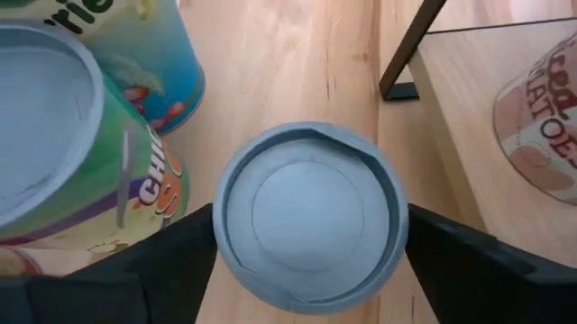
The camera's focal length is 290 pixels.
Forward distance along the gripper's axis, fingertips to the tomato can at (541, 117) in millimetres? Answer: 6 mm
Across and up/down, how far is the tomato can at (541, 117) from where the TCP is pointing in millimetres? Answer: right: 81 mm and up: 35 mm
